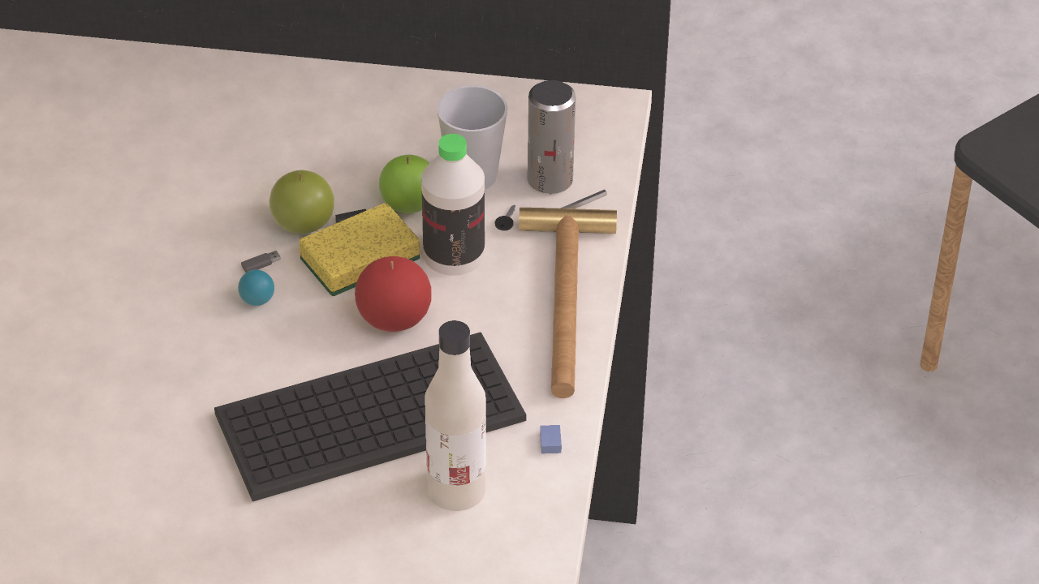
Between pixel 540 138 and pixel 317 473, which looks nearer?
pixel 317 473

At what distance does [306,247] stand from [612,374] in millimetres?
840

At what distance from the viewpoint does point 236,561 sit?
244.5cm

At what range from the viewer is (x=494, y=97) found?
110.42 inches

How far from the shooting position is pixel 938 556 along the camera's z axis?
364.3 cm

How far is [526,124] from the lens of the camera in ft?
9.577

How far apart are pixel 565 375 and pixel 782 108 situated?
6.124 feet

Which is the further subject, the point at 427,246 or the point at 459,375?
the point at 427,246

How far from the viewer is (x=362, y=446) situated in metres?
2.533

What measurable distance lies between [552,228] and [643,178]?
443mm

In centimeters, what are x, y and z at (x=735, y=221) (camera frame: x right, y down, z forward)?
(36.6, -12.0, 415.6)

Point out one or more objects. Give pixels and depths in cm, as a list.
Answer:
- block (550, 439): 254.9 cm
- bottle (453, 209): 266.5 cm

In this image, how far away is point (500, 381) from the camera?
259.9cm

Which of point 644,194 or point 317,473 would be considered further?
point 644,194

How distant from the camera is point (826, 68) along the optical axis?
4.444 m

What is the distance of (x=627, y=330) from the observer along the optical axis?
3394 mm

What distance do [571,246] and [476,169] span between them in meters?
0.149

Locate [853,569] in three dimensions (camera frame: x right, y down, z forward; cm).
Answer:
(49.3, 41.1, 362.5)
